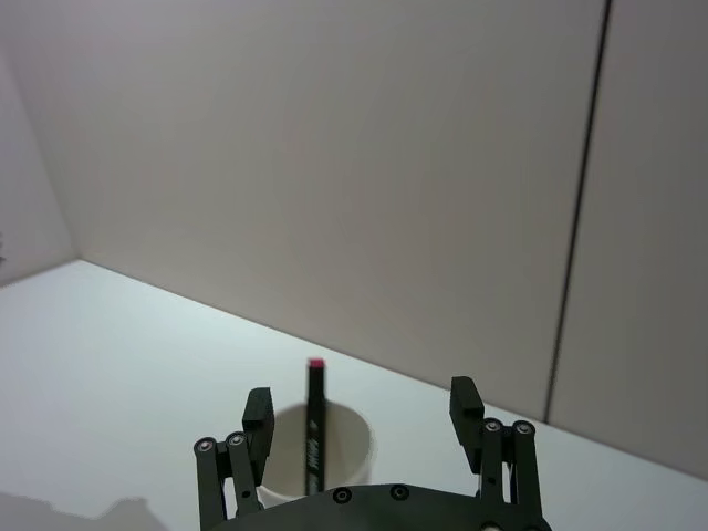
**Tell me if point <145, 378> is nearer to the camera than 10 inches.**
No.

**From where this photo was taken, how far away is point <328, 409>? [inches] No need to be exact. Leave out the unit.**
13

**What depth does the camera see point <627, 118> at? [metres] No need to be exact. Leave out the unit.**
0.30

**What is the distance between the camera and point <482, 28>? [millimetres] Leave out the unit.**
331

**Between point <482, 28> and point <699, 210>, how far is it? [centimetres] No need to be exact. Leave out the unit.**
20

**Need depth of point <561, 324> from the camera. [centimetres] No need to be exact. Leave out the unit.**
39

